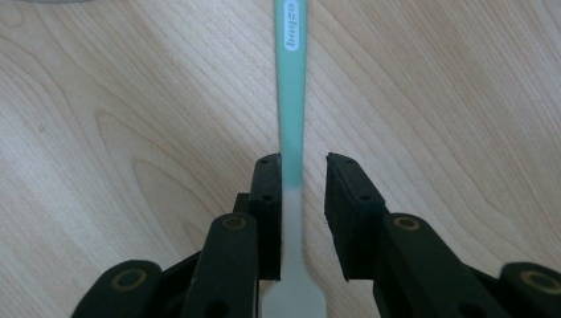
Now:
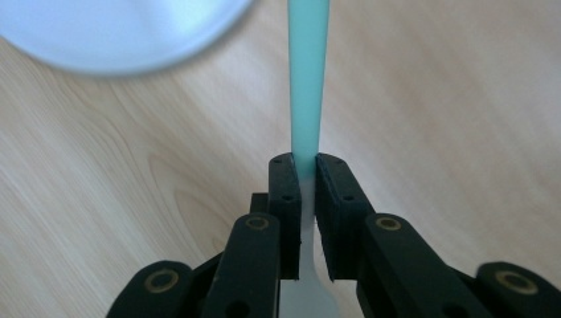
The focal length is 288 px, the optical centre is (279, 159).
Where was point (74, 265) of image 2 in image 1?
out of view
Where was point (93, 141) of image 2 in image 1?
[14, 88]
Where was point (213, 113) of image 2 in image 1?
[185, 54]
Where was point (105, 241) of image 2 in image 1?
[38, 226]
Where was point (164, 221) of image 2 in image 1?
[120, 200]
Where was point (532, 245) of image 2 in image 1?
out of view
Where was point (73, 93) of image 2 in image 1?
out of view
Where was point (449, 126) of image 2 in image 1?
[496, 80]
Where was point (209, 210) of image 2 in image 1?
[180, 185]
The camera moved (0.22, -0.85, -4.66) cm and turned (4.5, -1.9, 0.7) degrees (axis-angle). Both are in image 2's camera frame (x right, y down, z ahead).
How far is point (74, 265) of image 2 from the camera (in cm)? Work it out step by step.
In image 1: out of view, so can't triangulate
Depth by eye ~ 18.0 cm
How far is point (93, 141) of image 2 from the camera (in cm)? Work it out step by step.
In image 1: (14, 88)
Lens distortion: small
Without the rotation = (14, 88) rotated by (-4.5, 1.9, -0.7) degrees = (34, 116)
Disparity in x = 34 - 93 = -59 px
Pixels from centre = 34 - 279 = -245 px
Depth = (focal length * move right - pixels from centre * move ahead) / disparity = (288 * 0.22 - (-245) * (-4.66)) / (-59) = (63.36 - 1141.7) / (-59) = -1078.34 / (-59) = 18.3 cm
